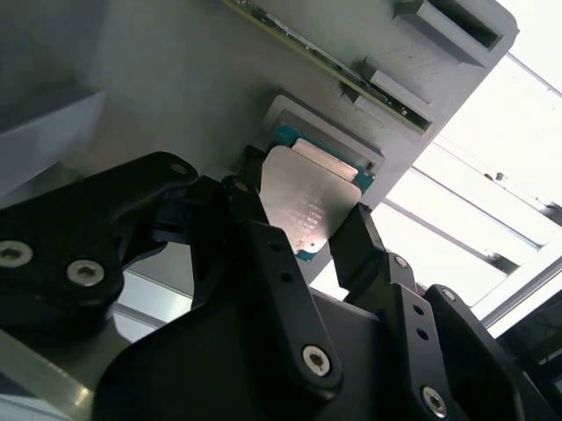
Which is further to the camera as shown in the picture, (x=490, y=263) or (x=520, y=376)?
(x=490, y=263)

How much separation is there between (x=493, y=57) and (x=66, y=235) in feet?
0.476

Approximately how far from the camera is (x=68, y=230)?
6.9 cm

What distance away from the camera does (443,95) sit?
0.154m

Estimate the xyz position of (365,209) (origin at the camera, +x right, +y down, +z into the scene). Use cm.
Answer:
(3.6, 0.0, 14.7)

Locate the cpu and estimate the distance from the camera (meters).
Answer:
[307, 197], 0.141 meters

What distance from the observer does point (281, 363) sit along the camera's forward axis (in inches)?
2.33

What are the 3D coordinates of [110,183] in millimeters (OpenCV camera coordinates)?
(-43, -6, 87)

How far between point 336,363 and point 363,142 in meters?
0.115

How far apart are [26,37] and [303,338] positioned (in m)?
0.170

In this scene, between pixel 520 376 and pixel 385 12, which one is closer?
pixel 520 376

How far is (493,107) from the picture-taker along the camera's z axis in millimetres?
164

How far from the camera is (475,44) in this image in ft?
0.402

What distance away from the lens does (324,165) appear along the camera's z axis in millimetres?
137

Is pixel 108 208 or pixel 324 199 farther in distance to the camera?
pixel 324 199

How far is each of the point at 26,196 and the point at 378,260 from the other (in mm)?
184

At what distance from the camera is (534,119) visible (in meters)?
0.167

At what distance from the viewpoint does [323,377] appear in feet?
0.192
